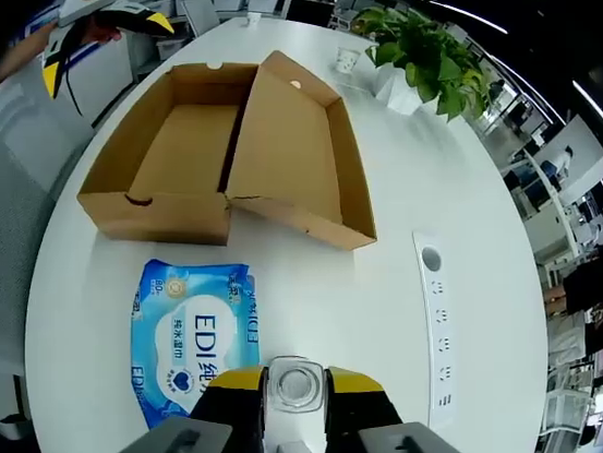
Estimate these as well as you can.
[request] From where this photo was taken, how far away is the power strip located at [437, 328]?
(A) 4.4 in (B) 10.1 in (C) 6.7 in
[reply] (B) 10.1 in
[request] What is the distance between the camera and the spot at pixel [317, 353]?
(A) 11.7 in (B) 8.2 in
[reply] (B) 8.2 in
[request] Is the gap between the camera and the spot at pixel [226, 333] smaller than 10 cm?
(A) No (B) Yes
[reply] (A) No
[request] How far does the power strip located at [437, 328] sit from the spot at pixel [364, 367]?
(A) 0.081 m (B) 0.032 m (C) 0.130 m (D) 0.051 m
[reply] (C) 0.130 m
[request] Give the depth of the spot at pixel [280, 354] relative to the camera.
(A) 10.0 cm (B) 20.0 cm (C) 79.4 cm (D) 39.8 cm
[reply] (B) 20.0 cm
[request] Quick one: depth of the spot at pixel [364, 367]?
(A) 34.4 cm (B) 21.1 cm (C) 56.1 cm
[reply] (B) 21.1 cm
